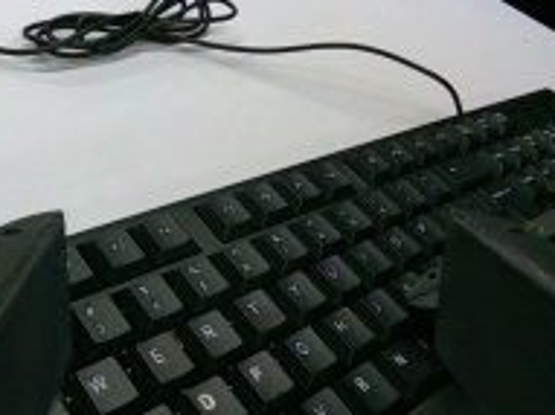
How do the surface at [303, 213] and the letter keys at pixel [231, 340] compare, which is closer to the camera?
The letter keys at pixel [231, 340].
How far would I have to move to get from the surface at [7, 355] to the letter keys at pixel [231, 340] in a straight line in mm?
118 millimeters.
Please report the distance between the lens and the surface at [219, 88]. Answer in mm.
339 millimeters.
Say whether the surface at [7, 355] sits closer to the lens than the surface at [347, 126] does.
Yes.
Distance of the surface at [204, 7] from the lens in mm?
377 millimeters.
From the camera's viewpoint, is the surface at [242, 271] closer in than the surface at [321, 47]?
Yes.
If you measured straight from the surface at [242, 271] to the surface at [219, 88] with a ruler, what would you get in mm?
156 millimeters.
